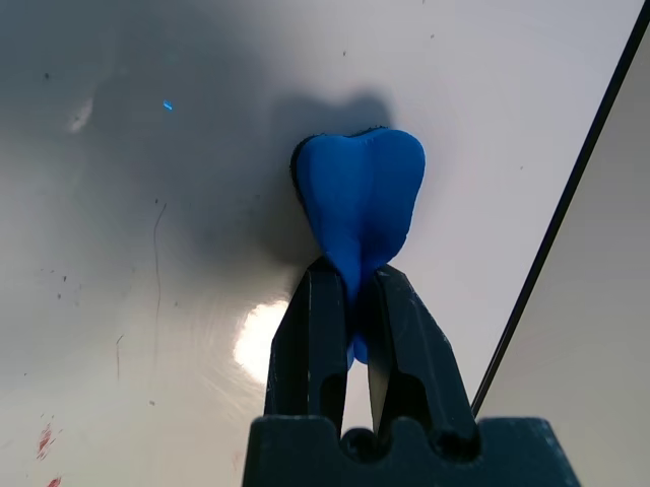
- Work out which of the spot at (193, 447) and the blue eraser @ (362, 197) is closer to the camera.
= blue eraser @ (362, 197)
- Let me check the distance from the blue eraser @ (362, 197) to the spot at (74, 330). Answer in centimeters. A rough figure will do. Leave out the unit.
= 10
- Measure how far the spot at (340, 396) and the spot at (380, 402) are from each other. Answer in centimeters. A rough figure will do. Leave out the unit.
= 1
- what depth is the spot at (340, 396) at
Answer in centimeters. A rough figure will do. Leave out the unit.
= 8
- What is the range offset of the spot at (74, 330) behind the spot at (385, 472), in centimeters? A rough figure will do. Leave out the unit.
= 6
